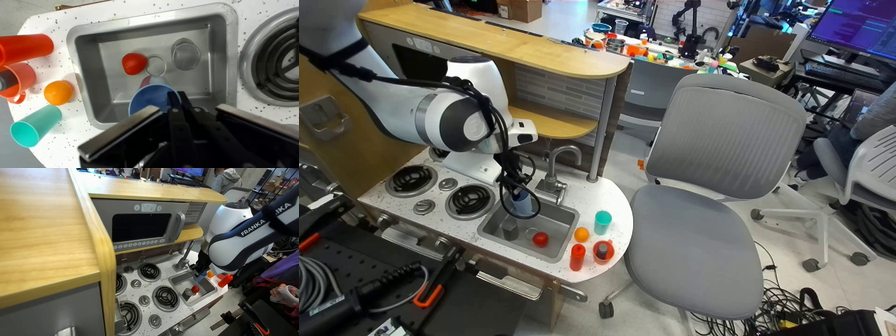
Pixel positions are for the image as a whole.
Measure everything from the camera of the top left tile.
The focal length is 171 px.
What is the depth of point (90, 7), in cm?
24.7
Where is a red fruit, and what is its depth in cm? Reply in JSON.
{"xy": [134, 63], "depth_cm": 30.0}
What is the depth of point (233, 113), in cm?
11.7
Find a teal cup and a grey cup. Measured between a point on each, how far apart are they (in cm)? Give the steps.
Teal cup: pixel (37, 124), depth ≈ 27.0 cm
Grey cup: pixel (186, 56), depth ≈ 25.4 cm
Gap in the image plane ≈ 25.3 cm
Depth gap = 27.0 − 25.4 = 1.6 cm
Distance = √(gap in the image plane² + depth gap²) = √(25.3² + 1.6²) = 25.4 cm
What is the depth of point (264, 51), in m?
0.217
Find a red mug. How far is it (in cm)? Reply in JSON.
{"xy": [26, 75], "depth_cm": 28.0}
